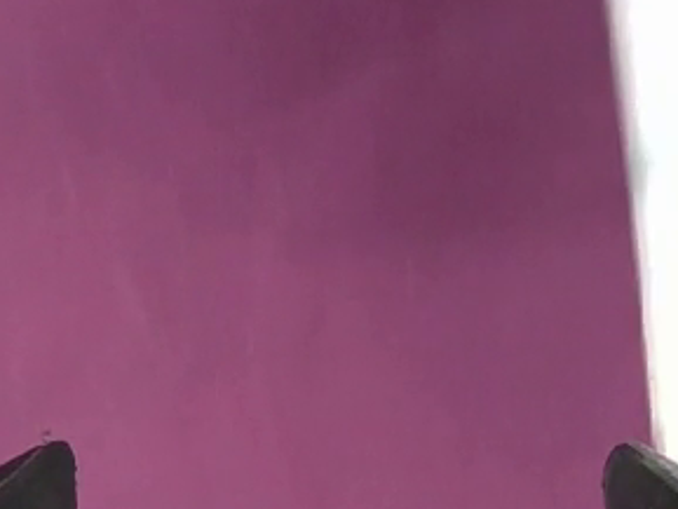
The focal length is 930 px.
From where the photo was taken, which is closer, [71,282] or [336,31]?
[336,31]

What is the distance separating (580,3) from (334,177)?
0.057 m

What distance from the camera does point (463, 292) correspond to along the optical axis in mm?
202

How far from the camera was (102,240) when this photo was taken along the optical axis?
0.207m

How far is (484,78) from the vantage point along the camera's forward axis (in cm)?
17.8

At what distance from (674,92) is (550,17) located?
0.092 feet

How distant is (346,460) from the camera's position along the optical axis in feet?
0.761

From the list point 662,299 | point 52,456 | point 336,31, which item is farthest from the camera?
point 662,299

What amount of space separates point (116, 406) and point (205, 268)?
51 mm

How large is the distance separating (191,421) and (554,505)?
9.5 centimetres

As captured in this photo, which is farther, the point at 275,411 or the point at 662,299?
the point at 275,411

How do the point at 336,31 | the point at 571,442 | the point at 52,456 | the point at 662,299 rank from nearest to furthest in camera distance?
the point at 52,456 → the point at 336,31 → the point at 662,299 → the point at 571,442

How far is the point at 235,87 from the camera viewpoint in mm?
185

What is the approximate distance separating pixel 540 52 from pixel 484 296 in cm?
5.4

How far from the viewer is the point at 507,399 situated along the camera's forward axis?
8.49 inches

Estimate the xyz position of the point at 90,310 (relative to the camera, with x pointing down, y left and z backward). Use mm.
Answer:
(13, 58, -217)

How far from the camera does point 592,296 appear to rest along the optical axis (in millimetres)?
199

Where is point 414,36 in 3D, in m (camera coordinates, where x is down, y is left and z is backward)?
(-0.040, -0.014, -0.175)

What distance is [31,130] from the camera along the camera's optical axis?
0.195 meters

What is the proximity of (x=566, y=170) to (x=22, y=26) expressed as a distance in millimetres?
109

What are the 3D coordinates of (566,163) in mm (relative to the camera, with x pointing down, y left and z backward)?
(-18, -45, -184)

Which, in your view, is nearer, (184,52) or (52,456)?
(52,456)

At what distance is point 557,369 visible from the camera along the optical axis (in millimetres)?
209
